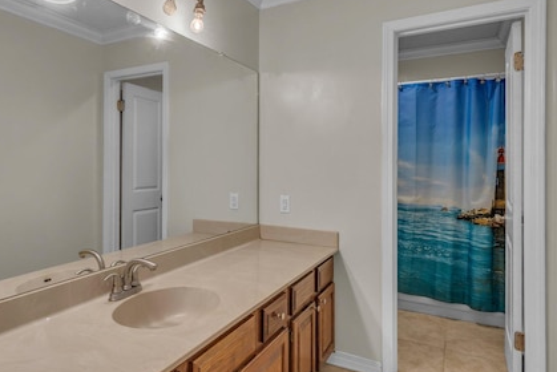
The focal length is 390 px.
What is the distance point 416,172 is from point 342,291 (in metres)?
1.62

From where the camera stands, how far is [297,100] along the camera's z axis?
2561 mm

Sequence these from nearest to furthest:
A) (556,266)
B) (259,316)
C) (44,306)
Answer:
(44,306) < (259,316) < (556,266)

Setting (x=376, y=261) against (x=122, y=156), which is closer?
(x=122, y=156)

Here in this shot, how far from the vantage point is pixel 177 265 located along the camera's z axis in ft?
6.17

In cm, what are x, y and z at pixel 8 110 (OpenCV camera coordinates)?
(-88, -24, 117)

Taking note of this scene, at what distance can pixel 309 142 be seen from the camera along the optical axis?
8.33 ft

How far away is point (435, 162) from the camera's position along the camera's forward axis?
361 cm

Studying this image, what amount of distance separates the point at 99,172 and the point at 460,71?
10.4 feet

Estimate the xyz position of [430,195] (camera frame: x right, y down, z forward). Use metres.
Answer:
(1.29, 0.08, 3.64)

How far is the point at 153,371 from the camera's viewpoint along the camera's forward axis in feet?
3.14

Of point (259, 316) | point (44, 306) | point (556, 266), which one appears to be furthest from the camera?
point (556, 266)

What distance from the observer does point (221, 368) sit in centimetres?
127

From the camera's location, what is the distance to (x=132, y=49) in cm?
162

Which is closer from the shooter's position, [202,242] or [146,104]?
[146,104]

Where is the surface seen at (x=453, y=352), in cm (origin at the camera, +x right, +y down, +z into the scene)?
(114, 111, 288)

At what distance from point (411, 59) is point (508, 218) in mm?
1753

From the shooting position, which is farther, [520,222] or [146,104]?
[520,222]

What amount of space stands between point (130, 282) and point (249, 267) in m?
0.61

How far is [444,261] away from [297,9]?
243 cm

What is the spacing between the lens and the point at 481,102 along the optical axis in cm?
345

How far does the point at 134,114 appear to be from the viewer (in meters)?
1.71

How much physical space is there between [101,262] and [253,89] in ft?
5.22
